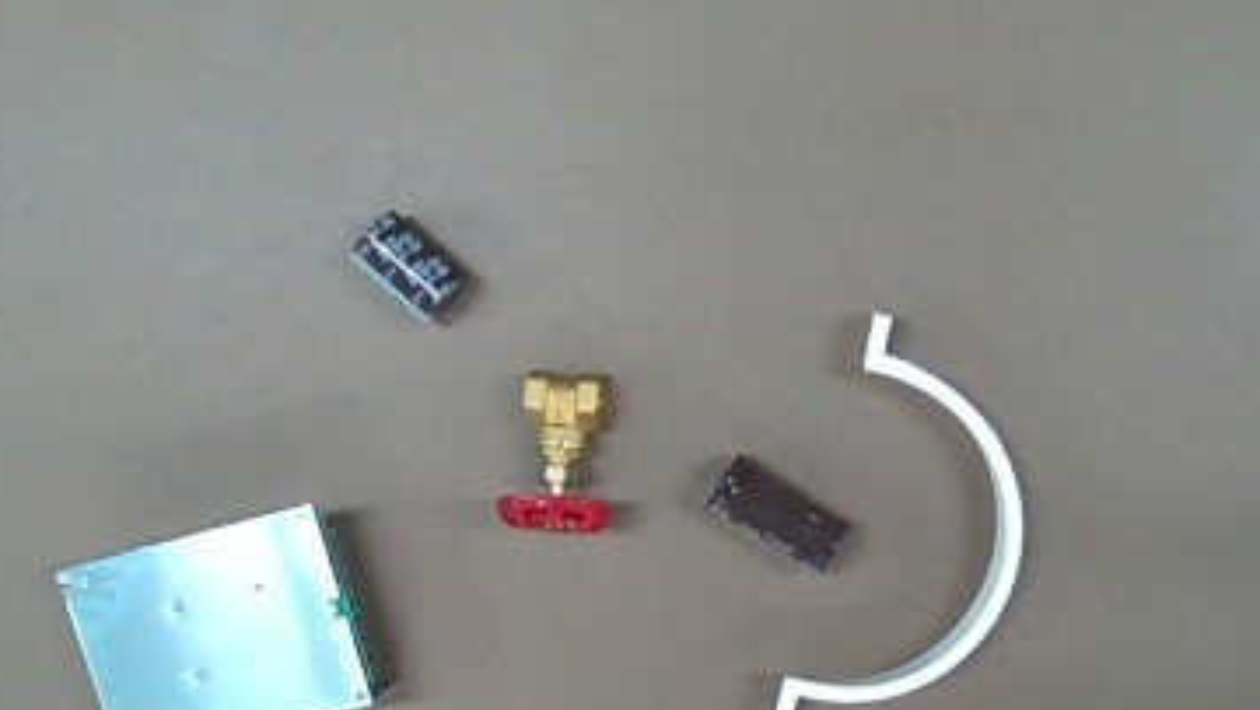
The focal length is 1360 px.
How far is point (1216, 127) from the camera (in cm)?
60.6
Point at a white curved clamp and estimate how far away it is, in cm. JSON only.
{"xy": [967, 634], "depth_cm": 62.4}
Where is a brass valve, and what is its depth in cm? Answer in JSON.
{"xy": [561, 403], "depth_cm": 62.0}
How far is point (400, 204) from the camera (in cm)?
63.3
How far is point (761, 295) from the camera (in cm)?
63.0
